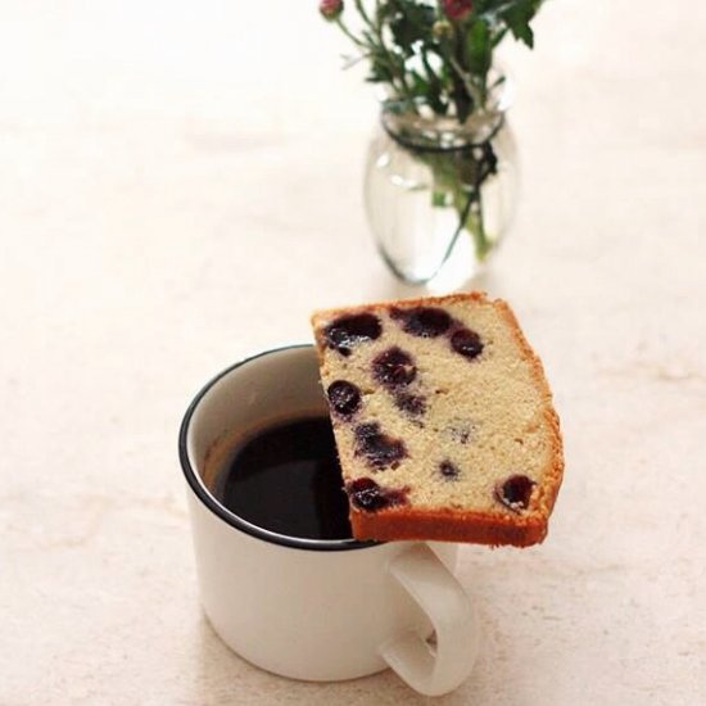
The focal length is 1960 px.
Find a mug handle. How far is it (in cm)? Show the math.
Pixel: (443, 621)
Edges: (425, 544), (439, 695)
Span in the image = √((439 - 425)² + (695 - 544)²) = 152 px
Physical span ≈ 4.6 cm
Distance = focal length · physical span / span in the image = 1960 · 4.6 / 152 = 59.3 cm
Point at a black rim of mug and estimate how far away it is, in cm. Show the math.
Pixel: (227, 512)
Edges: (194, 397), (297, 548)
Span in the image = √((297 - 194)² + (548 - 397)²) = 183 px
Physical span ≈ 5.6 cm
Distance = focal length · physical span / span in the image = 1960 · 5.6 / 183 = 60.0 cm
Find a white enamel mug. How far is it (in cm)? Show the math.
Pixel: (316, 574)
Edges: (193, 402), (429, 695)
Span in the image = √((429 - 193)² + (695 - 402)²) = 376 px
Physical span ≈ 11.8 cm
Distance = focal length · physical span / span in the image = 1960 · 11.8 / 376 = 61.5 cm
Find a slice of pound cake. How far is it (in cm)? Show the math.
Pixel: (440, 421)
Edges: (363, 306), (525, 544)
Span in the image = √((525 - 363)² + (544 - 306)²) = 288 px
Physical span ≈ 9.2 cm
Distance = focal length · physical span / span in the image = 1960 · 9.2 / 288 = 62.6 cm
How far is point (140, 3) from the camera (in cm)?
104.3
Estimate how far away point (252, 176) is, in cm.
87.8
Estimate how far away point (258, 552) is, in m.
0.60
